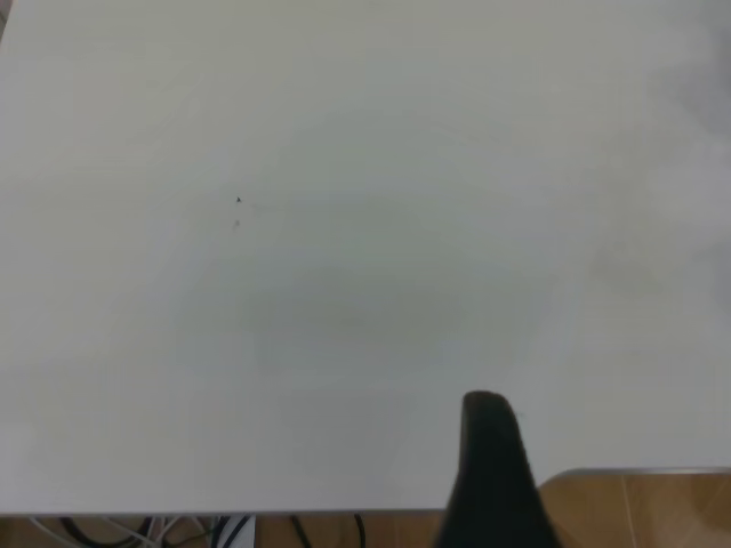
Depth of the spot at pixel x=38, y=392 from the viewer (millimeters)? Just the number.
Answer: 482
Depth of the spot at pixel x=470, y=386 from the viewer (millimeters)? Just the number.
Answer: 491
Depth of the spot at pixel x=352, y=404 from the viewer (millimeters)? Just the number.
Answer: 483
